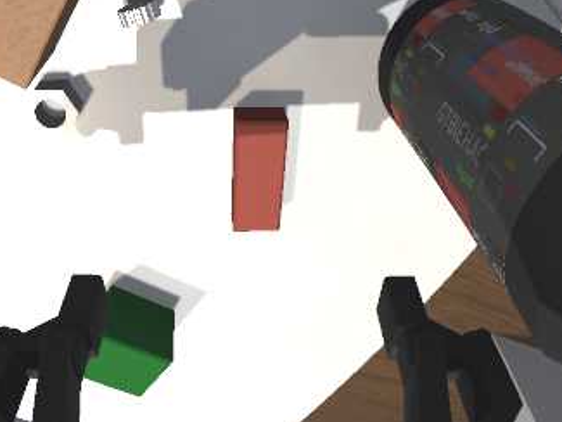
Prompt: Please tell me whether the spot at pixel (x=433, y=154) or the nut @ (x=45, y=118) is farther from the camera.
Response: nut @ (x=45, y=118)

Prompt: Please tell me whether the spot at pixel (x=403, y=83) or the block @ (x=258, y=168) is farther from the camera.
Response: block @ (x=258, y=168)

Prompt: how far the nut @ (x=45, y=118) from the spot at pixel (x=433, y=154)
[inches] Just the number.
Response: 6

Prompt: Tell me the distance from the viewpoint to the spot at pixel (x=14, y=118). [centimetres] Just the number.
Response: 18

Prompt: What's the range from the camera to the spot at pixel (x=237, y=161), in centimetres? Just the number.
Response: 19

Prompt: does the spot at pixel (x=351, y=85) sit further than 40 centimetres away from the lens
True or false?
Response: False.

